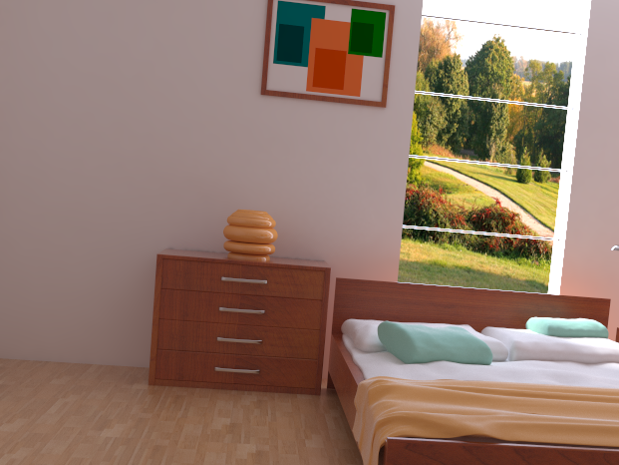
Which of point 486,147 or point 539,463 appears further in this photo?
point 486,147

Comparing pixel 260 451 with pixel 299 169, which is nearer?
pixel 260 451

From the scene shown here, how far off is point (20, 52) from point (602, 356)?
3141 mm

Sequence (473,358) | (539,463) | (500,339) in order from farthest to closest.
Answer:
(500,339) > (473,358) > (539,463)

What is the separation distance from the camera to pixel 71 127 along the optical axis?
178 inches

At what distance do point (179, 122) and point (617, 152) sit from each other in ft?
7.58

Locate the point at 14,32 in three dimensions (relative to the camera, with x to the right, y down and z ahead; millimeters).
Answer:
(-1434, -970, 4490)

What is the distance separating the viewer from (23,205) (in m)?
4.53

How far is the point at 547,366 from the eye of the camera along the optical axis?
3.72 meters

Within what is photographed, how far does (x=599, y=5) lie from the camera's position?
15.2 ft

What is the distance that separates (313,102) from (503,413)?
2339mm

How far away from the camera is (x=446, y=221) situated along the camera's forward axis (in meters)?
6.76

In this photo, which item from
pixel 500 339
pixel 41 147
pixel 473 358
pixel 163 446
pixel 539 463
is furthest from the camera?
pixel 41 147

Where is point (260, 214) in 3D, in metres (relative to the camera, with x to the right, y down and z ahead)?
(-0.23, -0.09, 4.30)

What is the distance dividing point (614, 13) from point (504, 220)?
2367 mm

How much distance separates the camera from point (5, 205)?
4524 millimetres

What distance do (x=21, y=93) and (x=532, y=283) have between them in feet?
13.2

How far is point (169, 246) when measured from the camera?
15.0 feet

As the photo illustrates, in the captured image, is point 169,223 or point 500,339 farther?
point 169,223

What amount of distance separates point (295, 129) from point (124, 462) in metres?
2.13

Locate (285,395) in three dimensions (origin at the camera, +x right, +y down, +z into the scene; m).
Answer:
(-0.11, 0.77, 4.18)

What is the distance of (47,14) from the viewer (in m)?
4.50

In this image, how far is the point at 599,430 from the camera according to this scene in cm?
258
